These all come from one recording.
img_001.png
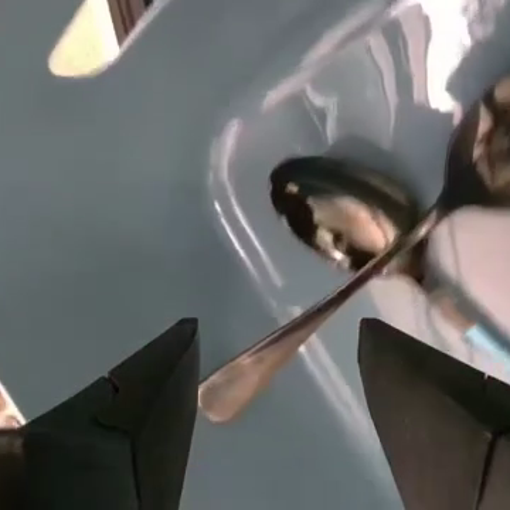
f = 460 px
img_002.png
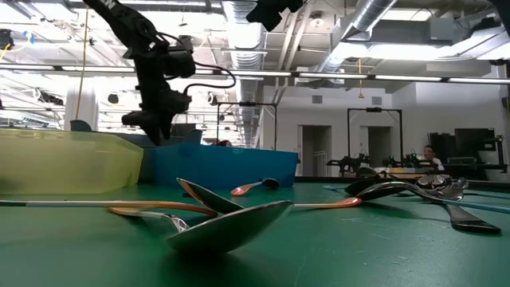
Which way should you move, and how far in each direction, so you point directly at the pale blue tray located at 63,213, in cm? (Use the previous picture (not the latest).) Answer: Left: 6.2 cm / up: 2.2 cm.
